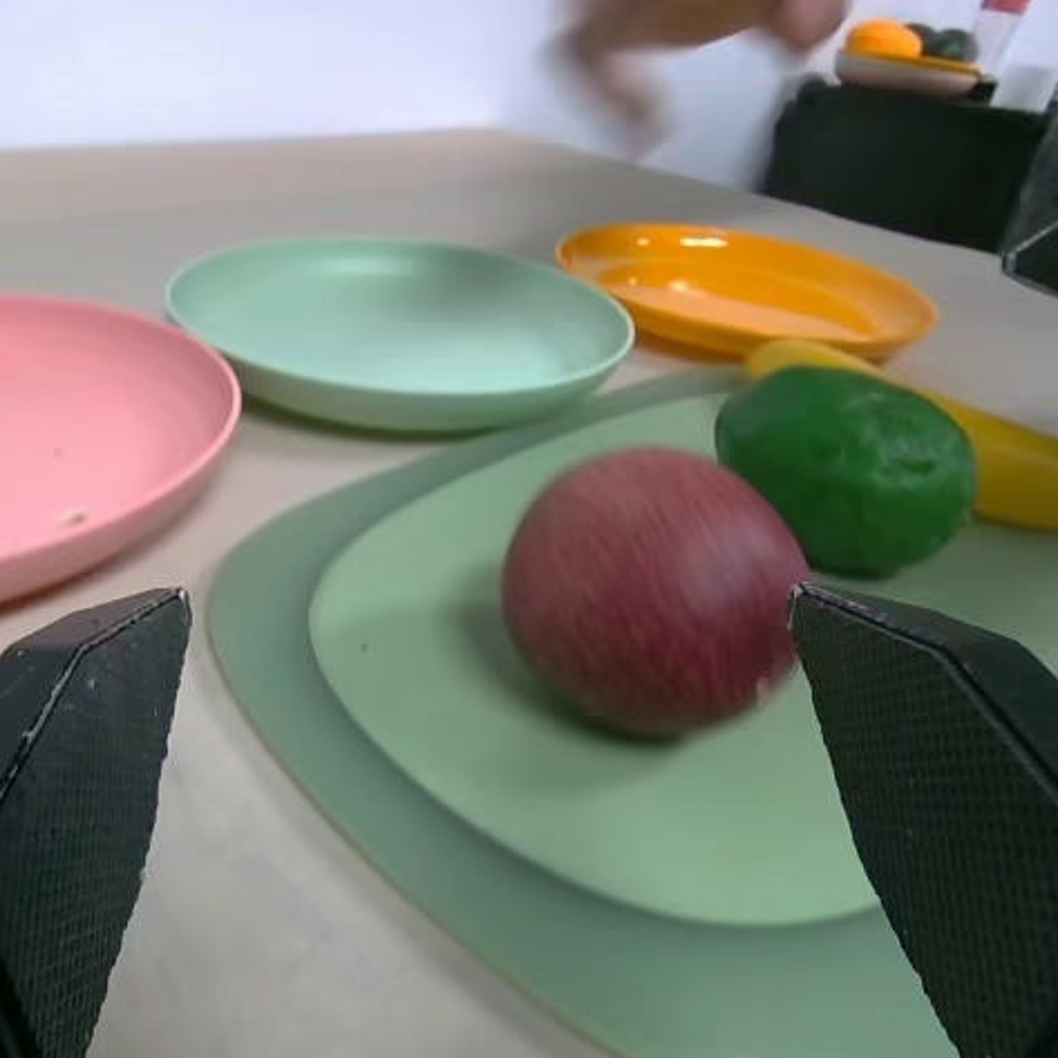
<question>The green fruit at (862, 464) is not as close as the red fruit at (652, 571) to which side edge of the photo, left or right?</question>
<answer>Left.</answer>
<question>From the camera's view, to catch the green fruit at (862, 464) before it topples sideways into the red fruit at (652, 571), put the support on its right or left side?</question>
<answer>Left.</answer>
